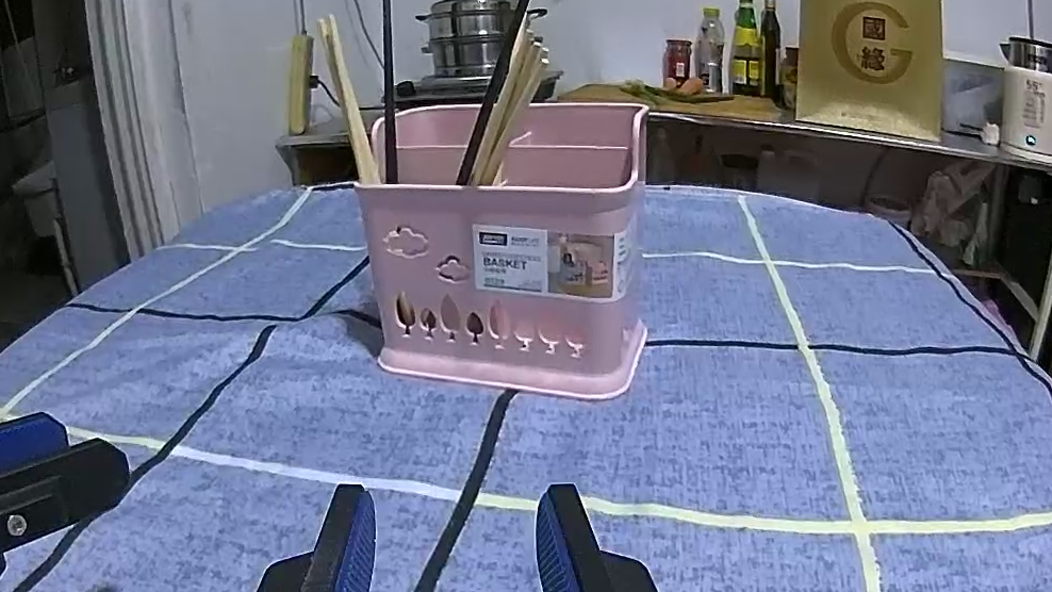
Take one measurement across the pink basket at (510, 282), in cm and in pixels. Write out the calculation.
Physical span ≈ 14.4 cm
Edge pixels: (369, 249), (639, 251)
Apparent span = √((639 − 369)² + (251 − 249)²) = 270 px
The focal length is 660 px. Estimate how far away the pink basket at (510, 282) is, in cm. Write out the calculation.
Distance from the camera = focal length × physical span / apparent span = 660 × 14.4 / 270 = 35.2 cm
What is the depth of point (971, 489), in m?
0.223
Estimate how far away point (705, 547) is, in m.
0.231
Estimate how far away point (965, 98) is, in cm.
103.6
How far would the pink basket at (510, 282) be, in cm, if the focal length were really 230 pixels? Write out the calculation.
Distance from the camera = focal length × physical span / apparent span = 230 × 14.4 / 270 = 12.3 cm
